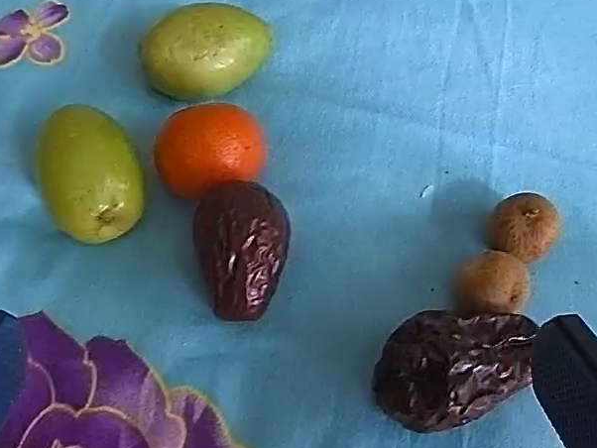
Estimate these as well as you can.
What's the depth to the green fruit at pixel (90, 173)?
around 0.195 meters

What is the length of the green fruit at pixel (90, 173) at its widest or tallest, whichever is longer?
around 0.050 meters

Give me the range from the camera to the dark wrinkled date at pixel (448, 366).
around 0.158 meters

